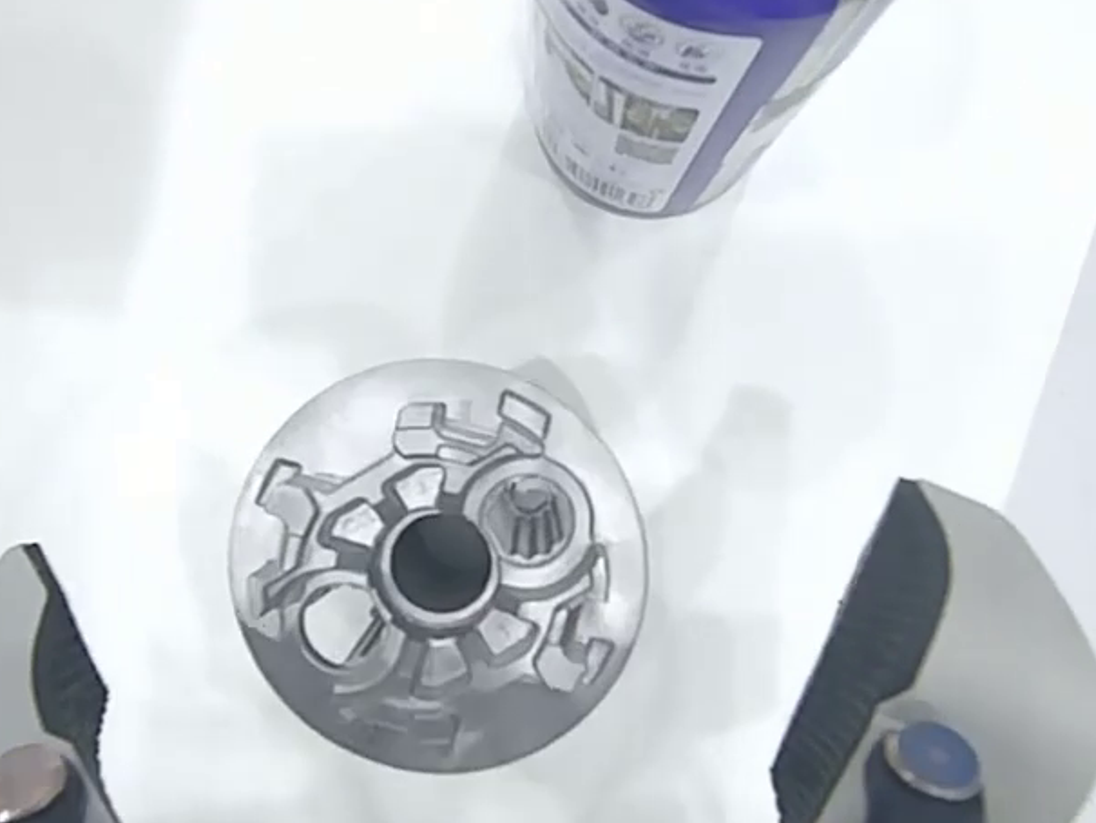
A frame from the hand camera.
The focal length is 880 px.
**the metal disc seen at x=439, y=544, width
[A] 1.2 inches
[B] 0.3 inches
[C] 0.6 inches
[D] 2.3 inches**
D

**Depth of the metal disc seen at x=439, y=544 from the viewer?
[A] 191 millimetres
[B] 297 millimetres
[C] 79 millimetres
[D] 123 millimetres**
D

